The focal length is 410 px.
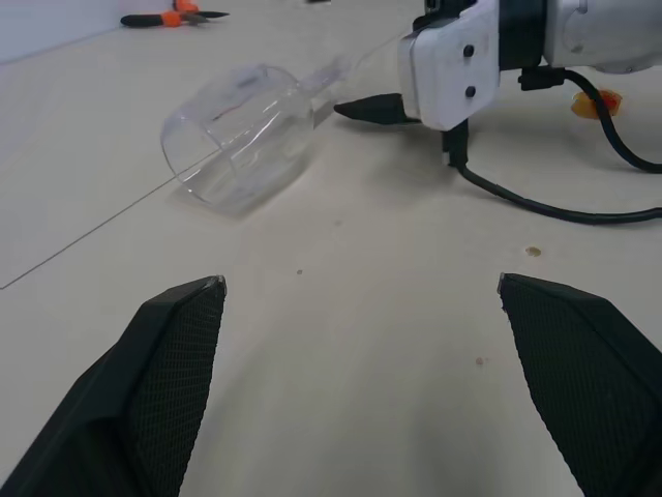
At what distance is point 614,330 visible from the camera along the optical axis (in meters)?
0.068

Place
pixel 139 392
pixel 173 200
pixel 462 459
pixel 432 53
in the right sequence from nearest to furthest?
pixel 139 392, pixel 462 459, pixel 432 53, pixel 173 200

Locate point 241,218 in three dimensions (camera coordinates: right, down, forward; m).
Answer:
(-0.054, -0.019, 0.246)

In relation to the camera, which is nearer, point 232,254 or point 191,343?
point 191,343

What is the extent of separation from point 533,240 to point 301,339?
13.4 cm

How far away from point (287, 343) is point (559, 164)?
0.211 m

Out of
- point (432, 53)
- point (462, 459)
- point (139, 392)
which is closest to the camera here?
point (139, 392)

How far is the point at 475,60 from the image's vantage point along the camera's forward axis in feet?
0.665

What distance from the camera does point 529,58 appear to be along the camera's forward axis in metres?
0.226

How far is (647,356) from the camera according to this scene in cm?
6.3

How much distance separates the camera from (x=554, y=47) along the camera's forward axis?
21.7 centimetres

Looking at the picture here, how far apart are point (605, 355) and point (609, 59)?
21.8 cm

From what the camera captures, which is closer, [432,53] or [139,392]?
[139,392]

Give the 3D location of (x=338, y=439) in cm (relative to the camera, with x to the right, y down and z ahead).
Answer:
(0.3, 6.8, 14.7)

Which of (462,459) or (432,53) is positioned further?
(432,53)

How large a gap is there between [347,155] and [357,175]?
25mm

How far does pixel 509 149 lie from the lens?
279 millimetres

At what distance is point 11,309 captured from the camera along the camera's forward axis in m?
0.204

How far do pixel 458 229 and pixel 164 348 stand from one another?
189mm

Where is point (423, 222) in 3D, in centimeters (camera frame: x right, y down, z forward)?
(5.3, -1.6, 23.3)

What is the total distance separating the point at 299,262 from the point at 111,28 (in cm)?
60.4

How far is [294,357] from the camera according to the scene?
172mm

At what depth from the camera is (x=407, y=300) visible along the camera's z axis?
19.1 cm
